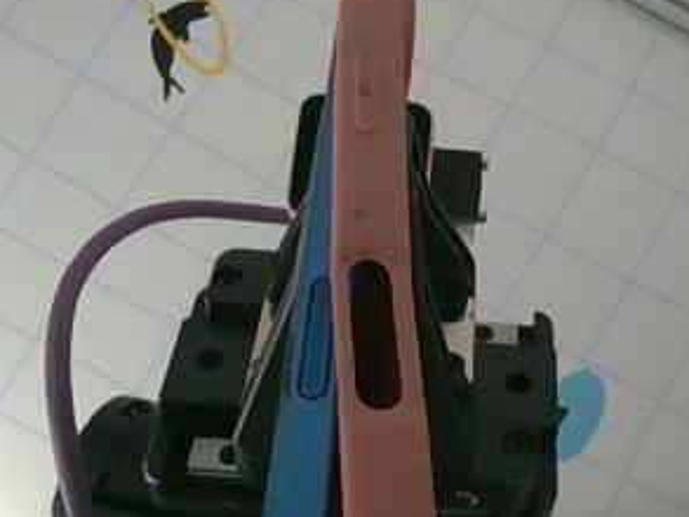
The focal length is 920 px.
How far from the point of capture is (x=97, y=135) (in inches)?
33.37

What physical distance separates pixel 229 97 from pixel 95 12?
0.468 feet

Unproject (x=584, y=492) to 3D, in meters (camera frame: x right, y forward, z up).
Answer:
(0.204, 0.760, -0.199)

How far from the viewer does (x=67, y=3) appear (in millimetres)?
868

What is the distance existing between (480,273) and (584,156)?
0.143m

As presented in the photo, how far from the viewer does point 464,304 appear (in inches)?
9.30

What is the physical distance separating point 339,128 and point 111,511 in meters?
0.207

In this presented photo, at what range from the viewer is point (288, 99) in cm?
84.1

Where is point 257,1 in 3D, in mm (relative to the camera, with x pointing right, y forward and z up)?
(-75, 857, 233)

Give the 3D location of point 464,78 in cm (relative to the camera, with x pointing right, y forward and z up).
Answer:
(11.0, 83.1, 16.3)

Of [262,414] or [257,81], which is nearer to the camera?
[262,414]

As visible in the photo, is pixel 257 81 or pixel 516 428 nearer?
pixel 516 428

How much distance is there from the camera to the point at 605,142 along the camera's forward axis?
0.811 m

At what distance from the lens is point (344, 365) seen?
11.7 centimetres

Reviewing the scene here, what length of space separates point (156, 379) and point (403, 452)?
0.725 meters

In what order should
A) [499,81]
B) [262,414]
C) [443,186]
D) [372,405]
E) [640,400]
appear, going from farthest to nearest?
[499,81], [640,400], [443,186], [262,414], [372,405]

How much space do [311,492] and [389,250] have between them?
1.31 inches

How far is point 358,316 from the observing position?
0.121 m

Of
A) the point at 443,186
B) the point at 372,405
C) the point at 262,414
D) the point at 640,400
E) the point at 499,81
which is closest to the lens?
the point at 372,405

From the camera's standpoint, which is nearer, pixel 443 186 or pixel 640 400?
pixel 443 186

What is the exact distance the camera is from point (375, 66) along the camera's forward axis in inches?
5.66

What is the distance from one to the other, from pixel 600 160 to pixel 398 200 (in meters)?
0.719

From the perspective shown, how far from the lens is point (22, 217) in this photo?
2.758 ft
